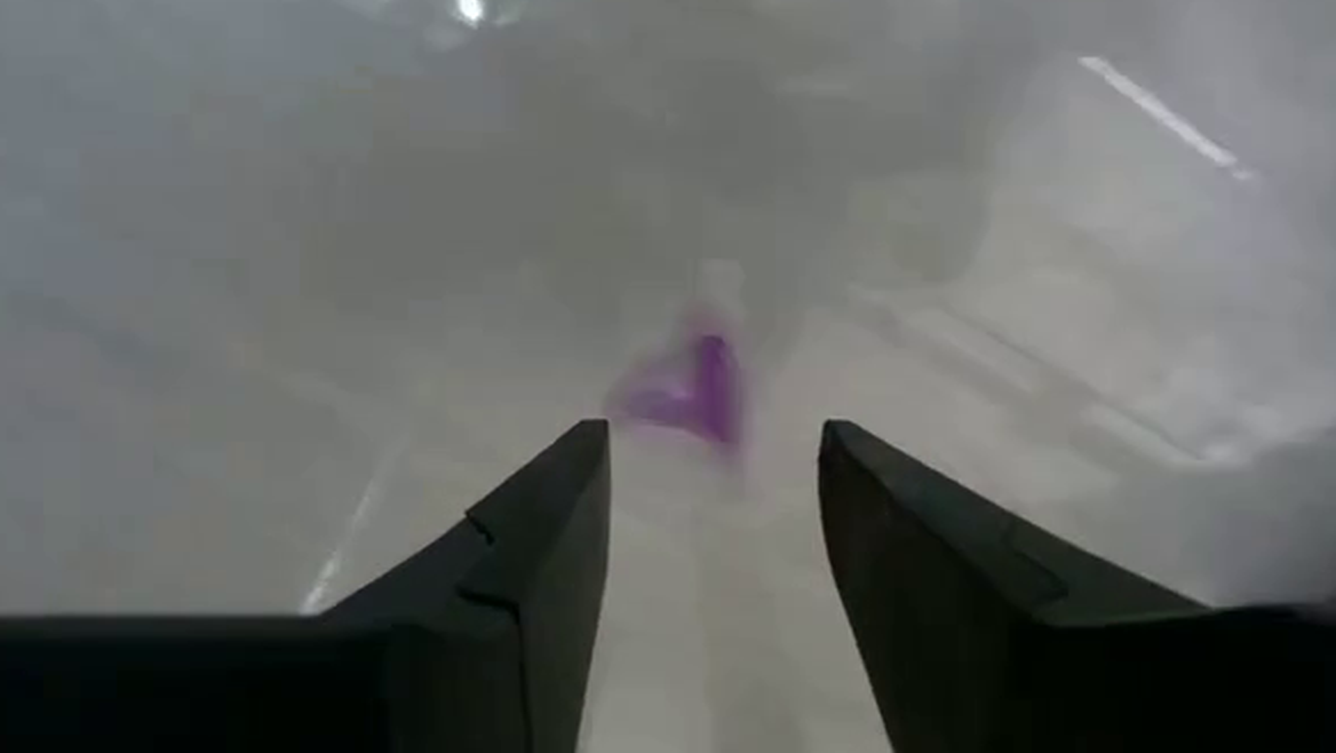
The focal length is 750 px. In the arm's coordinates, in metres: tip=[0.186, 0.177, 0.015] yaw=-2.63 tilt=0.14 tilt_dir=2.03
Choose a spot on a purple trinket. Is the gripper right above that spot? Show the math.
Purple trinket: at (689, 390)
Where the gripper would land: (724, 383)
Gap right in the image ≈ -0.005 m
Gap up in the image ≈ -0.002 m
Image right, in the arm's axes = (cos(yaw), sin(yaw)) = (cos(-2.63), sin(-2.63)) = (-0.872, -0.490)
Image up, in the arm's axes = (-sin(yaw), cos(yaw)) = (0.490, -0.872)
Move = gap right × image right + gap up × image up = -0.005 × (-0.872, -0.490) + (-0.002) × (0.490, -0.872) = (0.003, 0.004) m
Goal = tip + move = (0.186, 0.177) + (0.003, 0.004) = (0.189, 0.181) m
Distance to move = √(0.003² + 0.004²) = 0.005 m
Lined up (within 0.02 m)? 0.005 < 0.02, so yes
